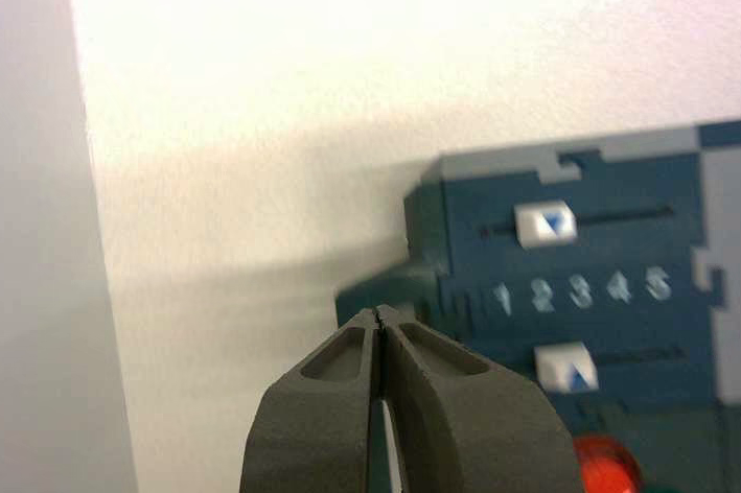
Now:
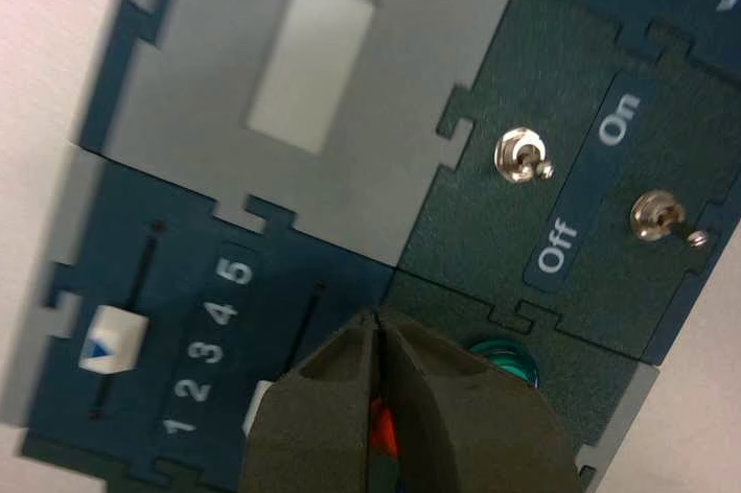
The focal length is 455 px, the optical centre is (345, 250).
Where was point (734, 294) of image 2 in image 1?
out of view
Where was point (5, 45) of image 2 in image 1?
[328, 219]
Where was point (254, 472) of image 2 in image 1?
on the gripper
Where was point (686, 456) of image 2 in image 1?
out of view
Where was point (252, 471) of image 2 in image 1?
on the gripper
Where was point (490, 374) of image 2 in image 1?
on the gripper
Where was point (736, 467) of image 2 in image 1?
out of view
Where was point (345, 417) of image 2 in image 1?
on the gripper
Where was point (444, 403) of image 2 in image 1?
on the gripper
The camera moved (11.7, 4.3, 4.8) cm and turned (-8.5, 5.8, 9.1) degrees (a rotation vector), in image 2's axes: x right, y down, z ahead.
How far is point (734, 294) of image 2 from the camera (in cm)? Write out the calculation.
In image 1: out of view, so can't triangulate
Depth: about 26.4 cm
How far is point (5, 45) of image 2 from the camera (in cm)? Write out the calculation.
In image 1: (328, 219)
Lens distortion: small
Corrected for the turn = (328, 219) rotated by (8.5, -5.8, -9.1) degrees = (270, 157)
Parallax in x = 270 - 5 = 265 px
Pixels from centre = 270 - 345 = -75 px
Depth = (focal length * move right - pixels from centre * move ahead) / parallax = (455 * 11.7 - (-75) * 4.8) / 265 = (5323.5 - (-360)) / 265 = 5683.5 / 265 = 21.4 cm
